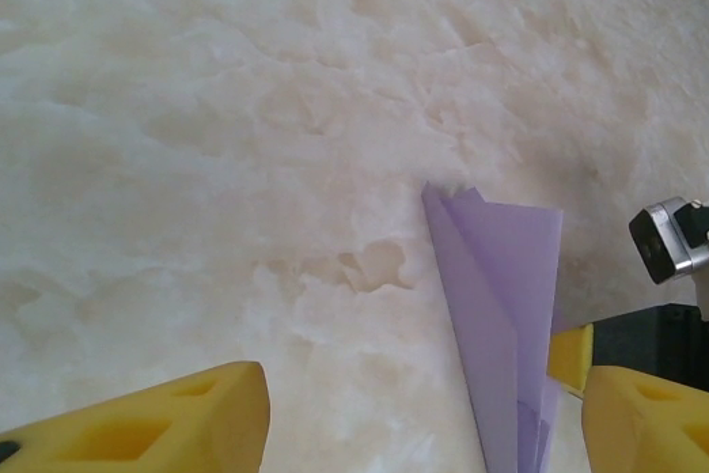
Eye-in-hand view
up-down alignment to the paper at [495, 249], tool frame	Down by 2.9 inches.
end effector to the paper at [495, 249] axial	6.5 inches.
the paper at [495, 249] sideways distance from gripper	Right by 1.4 inches.
